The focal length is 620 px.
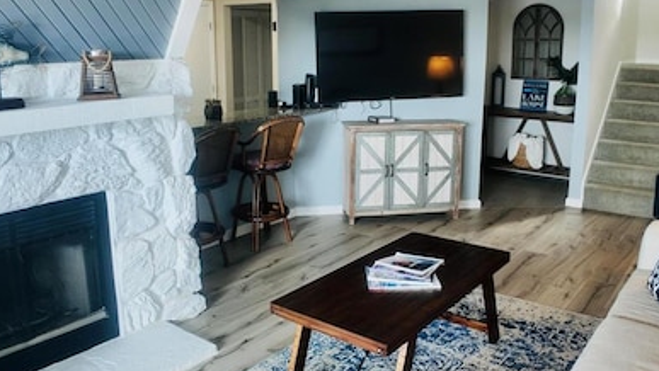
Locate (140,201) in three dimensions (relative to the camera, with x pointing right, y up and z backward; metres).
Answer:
(-1.01, -0.08, -3.32)

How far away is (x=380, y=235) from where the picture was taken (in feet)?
16.3

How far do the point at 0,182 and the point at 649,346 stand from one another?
2.76m

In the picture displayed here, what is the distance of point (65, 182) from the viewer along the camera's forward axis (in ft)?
9.82

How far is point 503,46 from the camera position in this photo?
705 centimetres

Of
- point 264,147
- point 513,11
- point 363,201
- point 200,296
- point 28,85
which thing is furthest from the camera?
point 513,11

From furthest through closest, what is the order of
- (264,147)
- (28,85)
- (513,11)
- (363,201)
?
1. (513,11)
2. (363,201)
3. (264,147)
4. (28,85)

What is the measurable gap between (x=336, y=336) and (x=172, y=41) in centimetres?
180

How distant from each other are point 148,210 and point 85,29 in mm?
1015

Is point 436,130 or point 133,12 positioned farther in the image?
point 436,130

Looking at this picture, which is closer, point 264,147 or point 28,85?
point 28,85

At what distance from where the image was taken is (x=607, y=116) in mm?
6161

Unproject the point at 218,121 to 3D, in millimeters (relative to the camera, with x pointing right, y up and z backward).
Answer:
(-801, 466, -4461)

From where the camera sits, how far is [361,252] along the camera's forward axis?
4.59 metres

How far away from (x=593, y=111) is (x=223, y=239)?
141 inches

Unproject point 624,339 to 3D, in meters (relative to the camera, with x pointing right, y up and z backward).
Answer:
(1.14, -0.59, -2.40)

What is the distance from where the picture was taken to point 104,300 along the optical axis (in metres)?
3.34

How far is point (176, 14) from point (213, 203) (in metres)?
1.61

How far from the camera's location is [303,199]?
17.9ft

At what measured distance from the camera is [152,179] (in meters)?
3.34

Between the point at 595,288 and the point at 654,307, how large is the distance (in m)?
1.29

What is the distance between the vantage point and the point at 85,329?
325 cm

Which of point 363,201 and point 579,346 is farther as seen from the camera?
point 363,201
